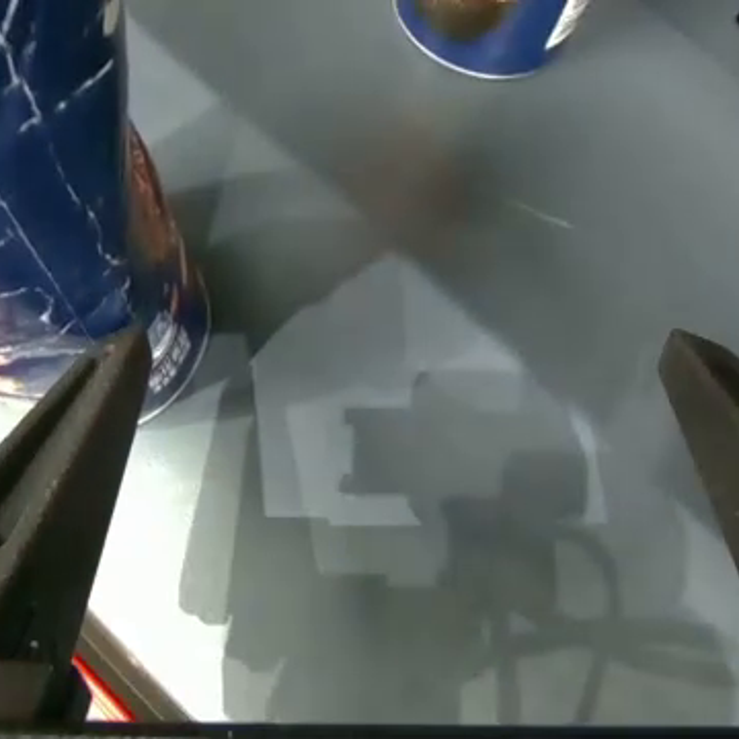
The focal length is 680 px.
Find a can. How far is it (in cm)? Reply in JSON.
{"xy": [491, 40], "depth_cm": 22.8}
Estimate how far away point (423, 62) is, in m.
0.251
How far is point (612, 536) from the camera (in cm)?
19.8
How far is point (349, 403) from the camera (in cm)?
20.0
